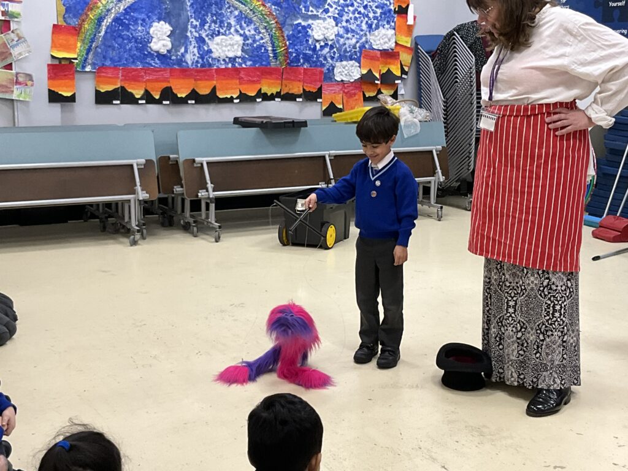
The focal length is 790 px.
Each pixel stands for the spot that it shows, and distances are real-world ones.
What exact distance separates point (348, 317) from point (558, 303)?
1.39 meters

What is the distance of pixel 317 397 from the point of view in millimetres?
3057

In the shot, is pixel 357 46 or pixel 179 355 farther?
pixel 357 46

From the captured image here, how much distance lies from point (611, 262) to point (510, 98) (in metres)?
2.82

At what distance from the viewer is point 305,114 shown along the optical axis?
7.70 meters

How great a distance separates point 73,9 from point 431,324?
424 centimetres

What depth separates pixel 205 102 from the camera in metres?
7.17

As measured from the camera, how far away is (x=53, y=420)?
2.80m

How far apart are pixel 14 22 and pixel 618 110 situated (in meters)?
5.08

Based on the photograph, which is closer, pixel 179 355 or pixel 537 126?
pixel 537 126

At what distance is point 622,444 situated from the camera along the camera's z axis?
8.73 feet

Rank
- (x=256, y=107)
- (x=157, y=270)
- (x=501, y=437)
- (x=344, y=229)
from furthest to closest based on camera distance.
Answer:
(x=256, y=107)
(x=344, y=229)
(x=157, y=270)
(x=501, y=437)

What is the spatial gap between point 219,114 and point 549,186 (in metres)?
4.85

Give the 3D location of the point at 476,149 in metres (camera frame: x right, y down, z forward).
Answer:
(1.57, -0.83, 7.61)

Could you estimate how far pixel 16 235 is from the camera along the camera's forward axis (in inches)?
239

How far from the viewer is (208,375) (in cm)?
325

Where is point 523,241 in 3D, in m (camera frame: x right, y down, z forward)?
(0.77, 0.02, 2.89)

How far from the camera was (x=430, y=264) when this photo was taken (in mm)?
5211

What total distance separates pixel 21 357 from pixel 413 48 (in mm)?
5835

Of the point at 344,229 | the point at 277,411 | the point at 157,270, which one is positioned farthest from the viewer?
the point at 344,229

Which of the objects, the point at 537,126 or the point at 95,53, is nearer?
the point at 537,126

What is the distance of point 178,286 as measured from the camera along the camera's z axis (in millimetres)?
4582

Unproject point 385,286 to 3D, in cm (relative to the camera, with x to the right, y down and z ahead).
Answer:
(30, 22, 331)
